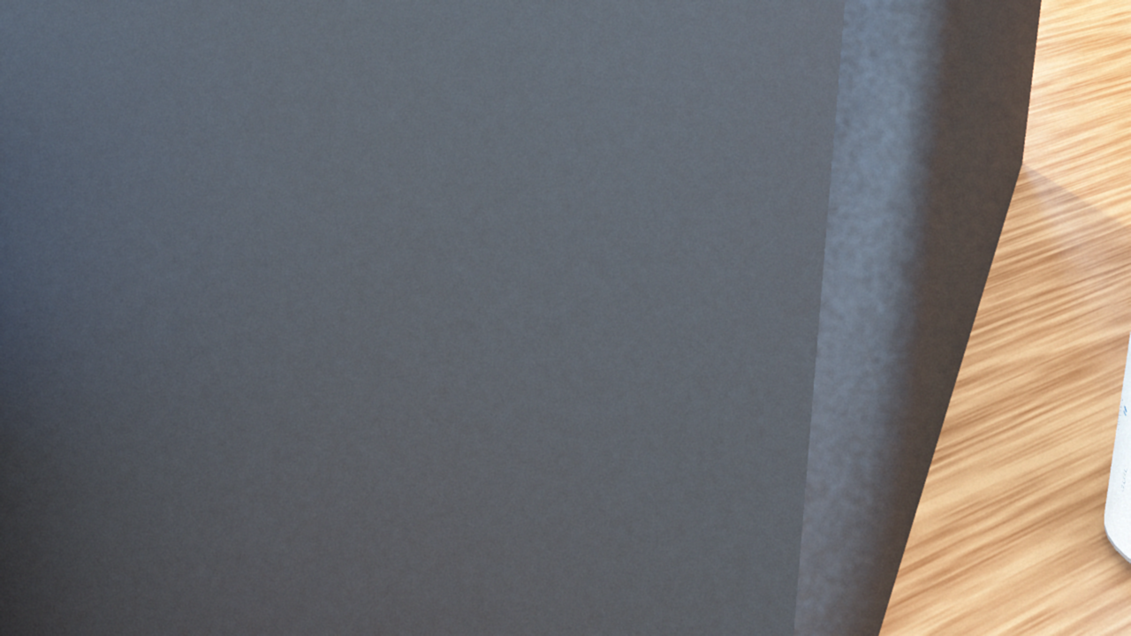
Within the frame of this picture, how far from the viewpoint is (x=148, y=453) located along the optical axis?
305 mm

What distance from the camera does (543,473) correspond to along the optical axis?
28.8 cm

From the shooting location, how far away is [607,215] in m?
0.271

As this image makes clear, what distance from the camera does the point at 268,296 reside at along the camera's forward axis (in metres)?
0.290

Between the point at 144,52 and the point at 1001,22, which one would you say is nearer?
the point at 144,52

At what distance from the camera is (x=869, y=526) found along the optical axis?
363 mm

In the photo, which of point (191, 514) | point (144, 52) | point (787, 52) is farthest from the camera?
point (191, 514)

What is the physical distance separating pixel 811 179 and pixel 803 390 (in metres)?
0.028

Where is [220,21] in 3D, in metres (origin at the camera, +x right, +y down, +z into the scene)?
(-0.044, -0.038, 0.276)

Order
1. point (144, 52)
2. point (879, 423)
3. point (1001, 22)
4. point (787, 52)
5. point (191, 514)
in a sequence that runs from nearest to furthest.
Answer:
point (787, 52) → point (144, 52) → point (191, 514) → point (879, 423) → point (1001, 22)

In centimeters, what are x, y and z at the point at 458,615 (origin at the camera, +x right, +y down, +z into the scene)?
(-1.5, 4.1, 30.0)

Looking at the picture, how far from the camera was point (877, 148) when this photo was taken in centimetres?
30.2

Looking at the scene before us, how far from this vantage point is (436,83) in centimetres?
27.1

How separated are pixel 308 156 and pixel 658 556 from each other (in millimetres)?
70

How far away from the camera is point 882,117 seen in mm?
302

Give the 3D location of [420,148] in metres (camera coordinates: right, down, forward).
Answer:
(-0.019, -0.022, 0.275)

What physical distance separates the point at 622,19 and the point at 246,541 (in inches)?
3.81

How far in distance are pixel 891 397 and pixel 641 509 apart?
96 mm

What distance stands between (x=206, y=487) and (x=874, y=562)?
0.131 metres

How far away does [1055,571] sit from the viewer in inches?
17.07

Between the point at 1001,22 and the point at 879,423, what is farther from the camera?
the point at 1001,22

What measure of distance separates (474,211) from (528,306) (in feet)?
0.047
